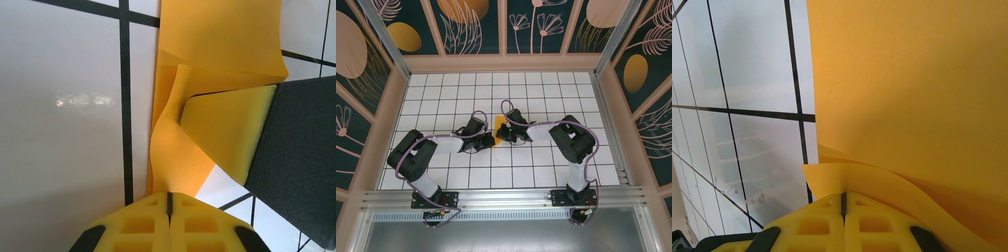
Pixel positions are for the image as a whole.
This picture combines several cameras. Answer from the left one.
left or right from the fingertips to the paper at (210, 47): right
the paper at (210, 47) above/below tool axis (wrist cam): up: 0.062 m
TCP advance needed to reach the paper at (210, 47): 0.042 m
